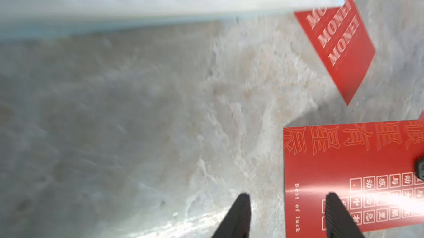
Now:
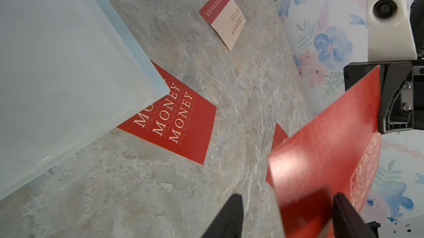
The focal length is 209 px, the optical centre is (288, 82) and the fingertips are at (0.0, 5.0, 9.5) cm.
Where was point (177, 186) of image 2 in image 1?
[321, 112]
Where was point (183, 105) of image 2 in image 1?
[349, 28]
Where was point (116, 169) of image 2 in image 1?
[281, 55]
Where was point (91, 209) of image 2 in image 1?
[254, 81]
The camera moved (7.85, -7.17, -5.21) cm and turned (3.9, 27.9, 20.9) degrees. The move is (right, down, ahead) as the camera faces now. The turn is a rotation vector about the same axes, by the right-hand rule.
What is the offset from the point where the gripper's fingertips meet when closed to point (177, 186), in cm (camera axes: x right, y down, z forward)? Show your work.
Same point in image 1: (321, 112)
Lens distortion: small
Corrected for the turn = (321, 112) rotated by (-3.9, -27.9, -20.9) degrees = (231, 133)
Disparity in x = 231 - 177 = 54 px
Pixels from centre = 231 - 288 = -57 px
Depth = (focal length * move right - pixels from centre * move ahead) / disparity = (209 * 7.85 - (-57) * (-5.21)) / 54 = (1640.65 - 296.97) / 54 = 1343.68 / 54 = 24.9 cm
Right of the camera: about -13.3 cm
Down from the camera: about 11.6 cm
From the fingertips = (right, down, depth) - fingertips = (-13.3, 11.6, 24.9) - (0.0, 5.0, 9.5) = (-13.3, 6.6, 15.4) cm
Between the fingers? no
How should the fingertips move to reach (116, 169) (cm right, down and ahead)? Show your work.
Same point in image 1: (281, 55)
Lens distortion: small, but non-square pixels can throw off triangulation
Depth by eye: about 20.6 cm
Right of the camera: about -17.0 cm
Down from the camera: about 8.0 cm
From the fingertips = (right, down, depth) - fingertips = (-17.0, 8.0, 20.6) - (0.0, 5.0, 9.5) = (-17.0, 3.0, 11.1) cm
Between the fingers? no
